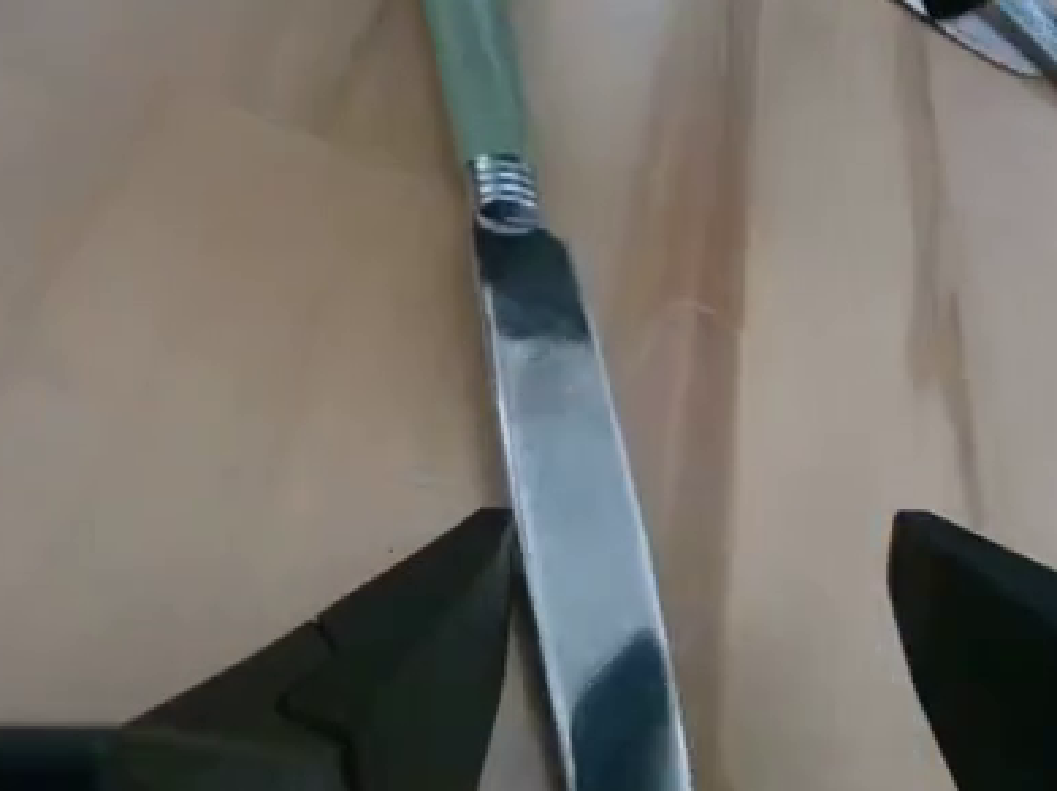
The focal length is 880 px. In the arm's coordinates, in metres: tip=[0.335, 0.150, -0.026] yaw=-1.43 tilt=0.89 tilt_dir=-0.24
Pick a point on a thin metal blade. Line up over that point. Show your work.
Thin metal blade: pixel (570, 483)
Where the gripper would land: (676, 552)
Gap right in the picture ≈ -0.015 m
Gap up in the picture ≈ 0.006 m
Picture right, in the arm's axes = (cos(yaw), sin(yaw)) = (cos(-1.43), sin(-1.43)) = (0.140, -0.990)
Picture up, in the arm's axes = (-sin(yaw), cos(yaw)) = (0.990, 0.140)
Move = gap right × picture right + gap up × picture up = -0.015 × (0.140, -0.990) + 0.006 × (0.990, 0.140) = (0.004, 0.016) m
Goal = tip + move = (0.335, 0.150) + (0.004, 0.016) = (0.339, 0.166) m
Length of the move = √(0.004² + 0.016²) = 0.016 m
Already lined up (within 0.02 m)? 0.016 < 0.02, so yes
